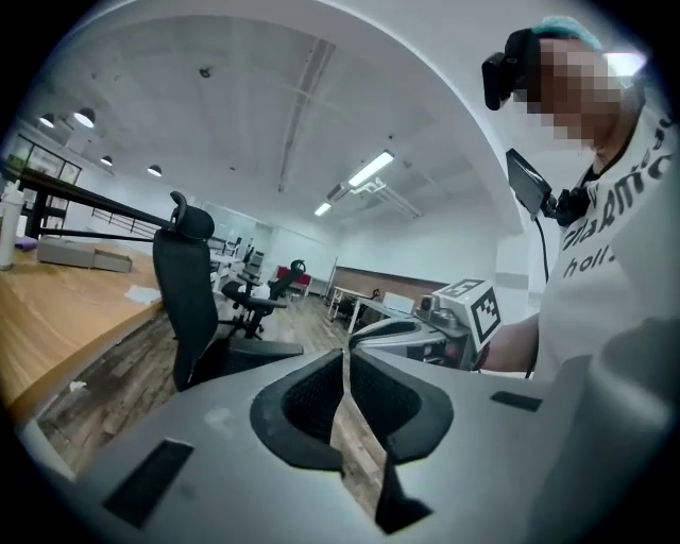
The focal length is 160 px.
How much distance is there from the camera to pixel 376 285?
3838mm

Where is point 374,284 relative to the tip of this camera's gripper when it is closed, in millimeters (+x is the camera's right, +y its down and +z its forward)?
(733, 293, 3801)

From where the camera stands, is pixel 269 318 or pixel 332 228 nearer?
pixel 269 318

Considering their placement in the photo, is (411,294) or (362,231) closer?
(411,294)

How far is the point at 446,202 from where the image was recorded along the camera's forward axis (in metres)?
2.619

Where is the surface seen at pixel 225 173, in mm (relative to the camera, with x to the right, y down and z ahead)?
(-4143, -3378, 4386)

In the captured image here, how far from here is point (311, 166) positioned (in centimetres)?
354.2

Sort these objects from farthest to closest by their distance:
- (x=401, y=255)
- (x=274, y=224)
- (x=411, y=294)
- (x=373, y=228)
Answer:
(x=274, y=224) > (x=373, y=228) > (x=401, y=255) > (x=411, y=294)

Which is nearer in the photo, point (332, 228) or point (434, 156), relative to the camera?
point (434, 156)

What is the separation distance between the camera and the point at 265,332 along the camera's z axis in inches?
79.26

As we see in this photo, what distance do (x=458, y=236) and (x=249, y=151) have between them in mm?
5244

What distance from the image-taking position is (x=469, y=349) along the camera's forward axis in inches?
5.77

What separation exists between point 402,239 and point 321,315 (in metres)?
2.545

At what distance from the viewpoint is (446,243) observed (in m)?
2.471

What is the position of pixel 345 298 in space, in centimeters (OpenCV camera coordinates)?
(3.5, 66.2, 377.5)

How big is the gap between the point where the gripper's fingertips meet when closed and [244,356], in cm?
46.0

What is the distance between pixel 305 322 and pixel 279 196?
456.8 centimetres

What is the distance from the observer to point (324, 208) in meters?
4.557

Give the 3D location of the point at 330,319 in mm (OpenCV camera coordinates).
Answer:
(-309, 1135, 3613)

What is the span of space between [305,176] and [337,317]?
3.905 metres

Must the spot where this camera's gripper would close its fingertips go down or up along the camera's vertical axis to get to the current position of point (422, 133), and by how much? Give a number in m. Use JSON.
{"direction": "up", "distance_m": 2.033}

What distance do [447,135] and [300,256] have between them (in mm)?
5066

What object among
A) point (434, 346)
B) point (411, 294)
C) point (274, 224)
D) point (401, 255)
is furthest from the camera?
point (274, 224)

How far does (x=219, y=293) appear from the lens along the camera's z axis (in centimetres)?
255.8

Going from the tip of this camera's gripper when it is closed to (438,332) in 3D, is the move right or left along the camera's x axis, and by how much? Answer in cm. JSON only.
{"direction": "right", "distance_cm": 10.3}

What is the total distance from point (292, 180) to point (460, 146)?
4672 millimetres

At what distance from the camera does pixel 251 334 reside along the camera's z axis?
35.88 inches
